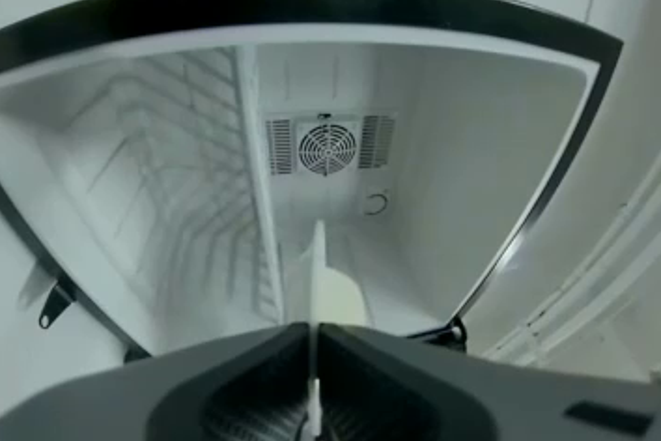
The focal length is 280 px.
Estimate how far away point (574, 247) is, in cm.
148.0
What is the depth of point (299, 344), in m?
0.10
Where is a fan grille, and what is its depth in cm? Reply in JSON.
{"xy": [327, 148], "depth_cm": 38.1}
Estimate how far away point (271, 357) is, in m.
0.08
